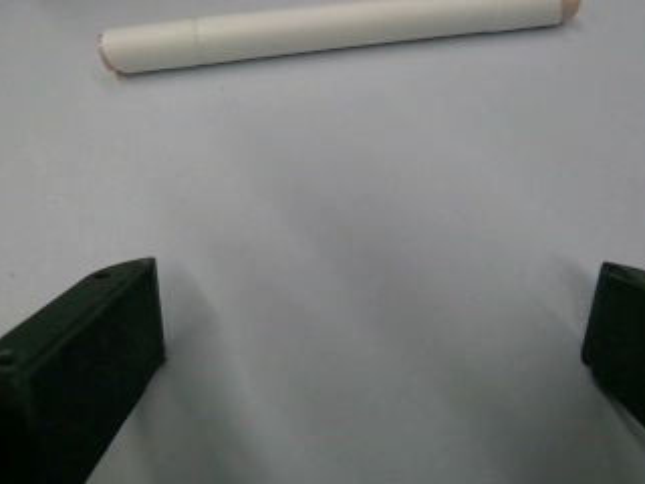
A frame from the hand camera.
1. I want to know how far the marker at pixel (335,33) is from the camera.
131mm
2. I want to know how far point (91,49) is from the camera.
142mm
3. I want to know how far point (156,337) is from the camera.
84mm
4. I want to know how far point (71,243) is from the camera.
112mm
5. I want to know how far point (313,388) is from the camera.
95mm
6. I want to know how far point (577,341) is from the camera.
98mm
